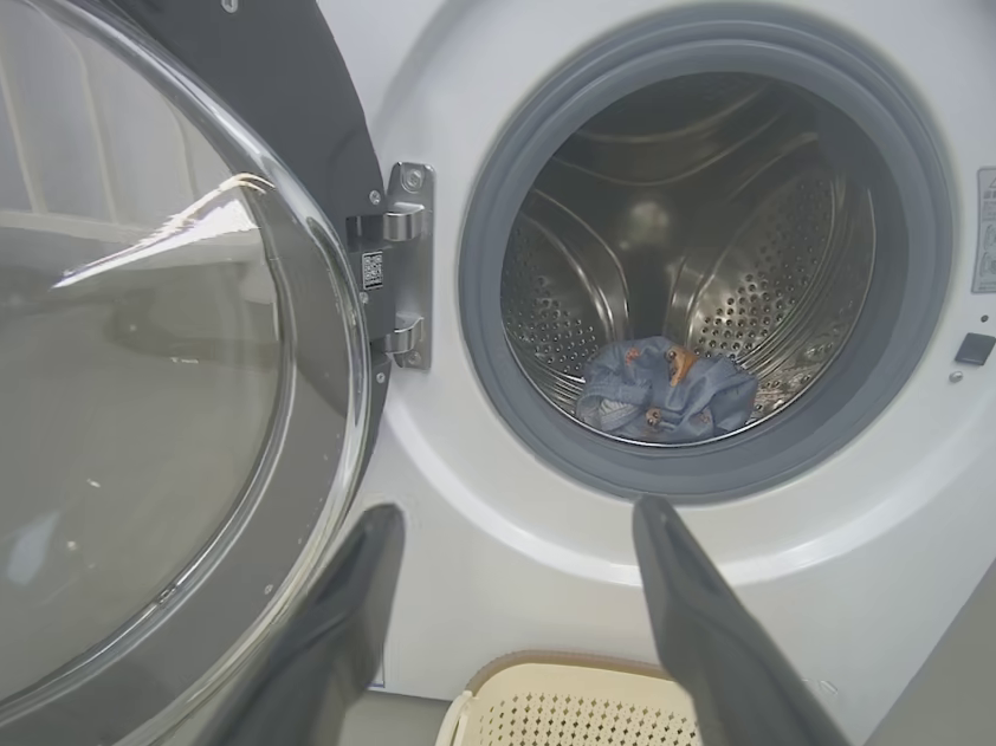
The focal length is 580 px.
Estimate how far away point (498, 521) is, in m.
0.47
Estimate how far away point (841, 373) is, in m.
0.44
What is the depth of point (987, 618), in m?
0.80
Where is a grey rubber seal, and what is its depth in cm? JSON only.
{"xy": [768, 43], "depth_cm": 31.4}
